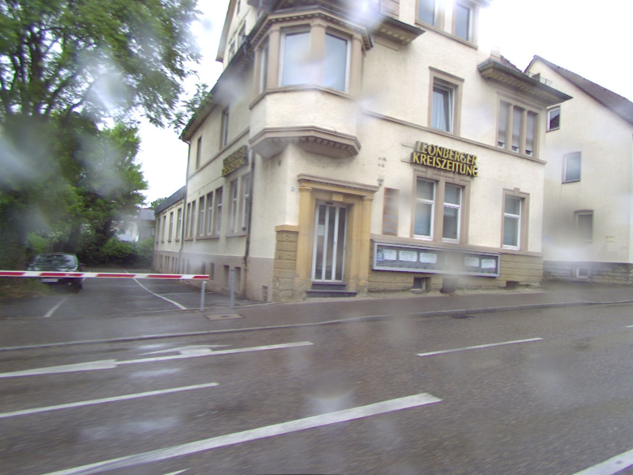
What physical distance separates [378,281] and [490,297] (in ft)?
11.4

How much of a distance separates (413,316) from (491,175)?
7.71 meters

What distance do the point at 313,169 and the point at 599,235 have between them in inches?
663

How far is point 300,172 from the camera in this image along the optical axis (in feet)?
33.8

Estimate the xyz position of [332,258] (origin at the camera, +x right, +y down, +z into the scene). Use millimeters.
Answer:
(479, 601, 11602)

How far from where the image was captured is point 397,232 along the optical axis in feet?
40.2

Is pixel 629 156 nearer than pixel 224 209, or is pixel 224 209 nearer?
pixel 224 209

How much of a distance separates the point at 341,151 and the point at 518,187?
810cm

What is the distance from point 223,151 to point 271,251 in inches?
273

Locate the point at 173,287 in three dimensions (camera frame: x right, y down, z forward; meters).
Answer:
(-3.32, 1.11, 8.86)

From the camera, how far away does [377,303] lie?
1005cm

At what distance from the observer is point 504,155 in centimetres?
1474

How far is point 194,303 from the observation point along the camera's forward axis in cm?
930

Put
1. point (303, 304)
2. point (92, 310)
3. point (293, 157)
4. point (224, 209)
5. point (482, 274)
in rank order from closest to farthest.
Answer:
point (92, 310) → point (303, 304) → point (293, 157) → point (482, 274) → point (224, 209)

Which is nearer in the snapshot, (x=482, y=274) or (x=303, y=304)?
(x=303, y=304)

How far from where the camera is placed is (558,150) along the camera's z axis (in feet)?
71.9

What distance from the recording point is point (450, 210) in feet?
45.5

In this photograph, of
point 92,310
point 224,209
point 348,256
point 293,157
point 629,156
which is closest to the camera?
point 92,310

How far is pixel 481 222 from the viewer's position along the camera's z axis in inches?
555

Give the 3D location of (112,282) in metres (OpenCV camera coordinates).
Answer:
(-4.41, 0.93, 8.23)

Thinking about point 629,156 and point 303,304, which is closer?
point 303,304

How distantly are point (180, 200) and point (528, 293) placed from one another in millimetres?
19818

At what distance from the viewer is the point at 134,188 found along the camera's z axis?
1311 inches
